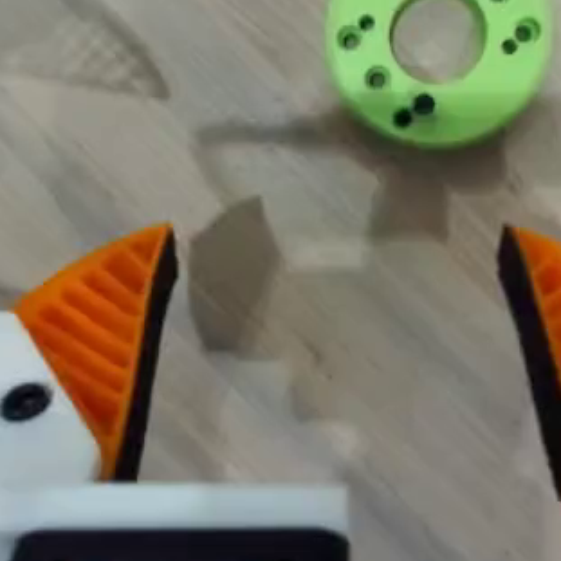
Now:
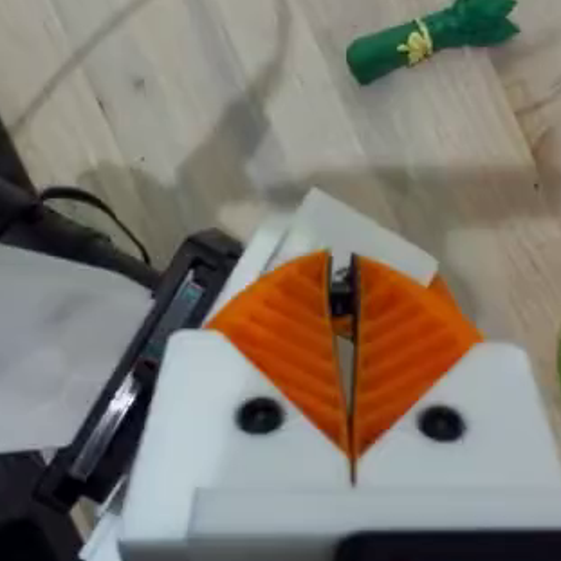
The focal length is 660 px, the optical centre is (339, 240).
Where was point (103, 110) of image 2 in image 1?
out of view
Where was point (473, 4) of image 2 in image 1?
out of view
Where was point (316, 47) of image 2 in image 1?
out of view
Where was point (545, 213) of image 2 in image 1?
out of view
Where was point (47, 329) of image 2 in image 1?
out of view
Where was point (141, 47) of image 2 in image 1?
out of view
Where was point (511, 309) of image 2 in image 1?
[243, 27]
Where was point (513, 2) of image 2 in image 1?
out of view
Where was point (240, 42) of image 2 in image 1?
out of view
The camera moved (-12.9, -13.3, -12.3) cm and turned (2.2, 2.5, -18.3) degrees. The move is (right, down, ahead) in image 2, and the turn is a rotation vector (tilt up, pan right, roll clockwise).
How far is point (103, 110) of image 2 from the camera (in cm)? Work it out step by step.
Same point in image 1: out of view, so can't triangulate
Depth by eye ≈ 40.4 cm
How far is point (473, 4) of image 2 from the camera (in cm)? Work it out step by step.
Same point in image 1: out of view, so can't triangulate
Depth by eye ≈ 36.9 cm
